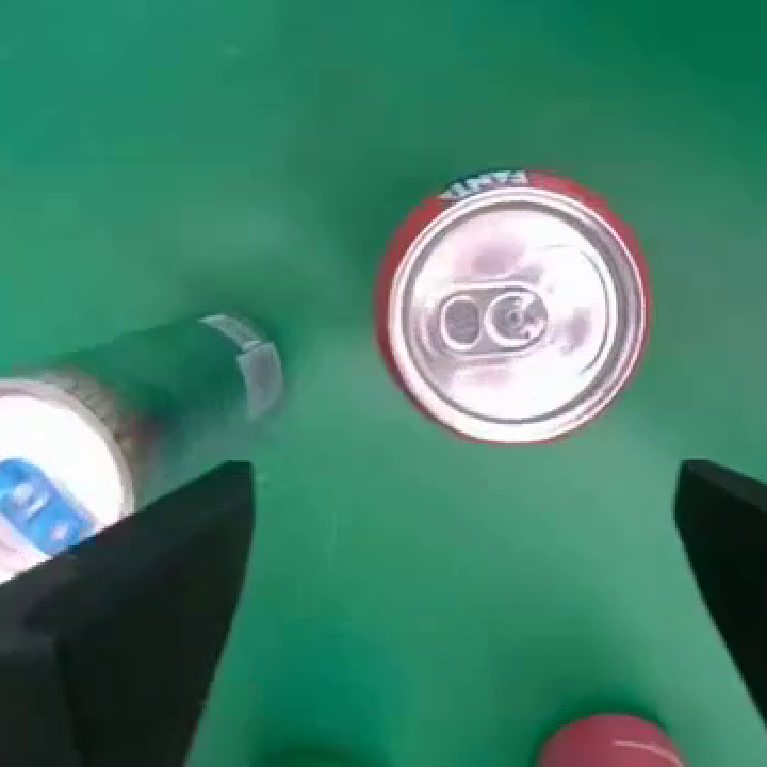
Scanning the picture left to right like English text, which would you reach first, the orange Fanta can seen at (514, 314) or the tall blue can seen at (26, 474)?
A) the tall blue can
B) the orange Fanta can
A

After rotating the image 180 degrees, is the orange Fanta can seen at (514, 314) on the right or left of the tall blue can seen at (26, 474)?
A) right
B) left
B

